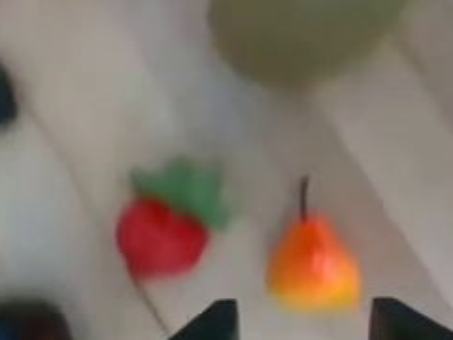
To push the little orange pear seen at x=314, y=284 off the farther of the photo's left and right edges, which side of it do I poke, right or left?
Right.
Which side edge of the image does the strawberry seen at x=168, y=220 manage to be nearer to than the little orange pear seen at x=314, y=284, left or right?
Left.
